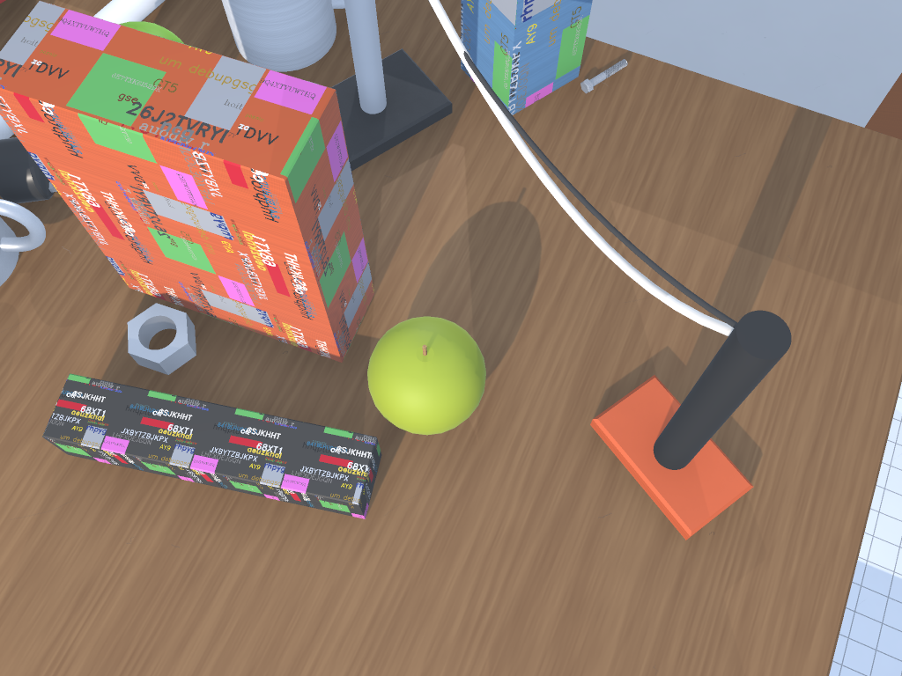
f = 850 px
Query: Find the depth of the charger @ (21, 174). A rough figure will do.
Result: The depth of the charger @ (21, 174) is 592 mm.
Query: Find the depth of the bolt @ (602, 76). A rough figure will do.
Result: The depth of the bolt @ (602, 76) is 662 mm.
Query: Find the depth of the box @ (216, 444). A rough figure will do.
Result: The depth of the box @ (216, 444) is 508 mm.
